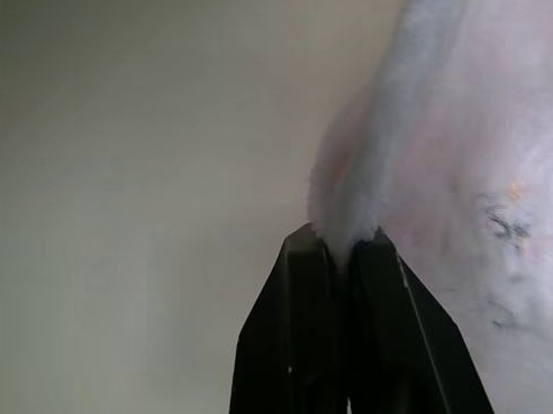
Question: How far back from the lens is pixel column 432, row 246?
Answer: 11.3cm.

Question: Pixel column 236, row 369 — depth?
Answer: 6.2cm.

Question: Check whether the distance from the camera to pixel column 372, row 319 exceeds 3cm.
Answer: Yes.

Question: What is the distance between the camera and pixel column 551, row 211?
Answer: 12.3cm.

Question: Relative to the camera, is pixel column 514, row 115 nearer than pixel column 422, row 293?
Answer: No.

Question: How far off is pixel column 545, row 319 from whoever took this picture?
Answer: 12.3cm.

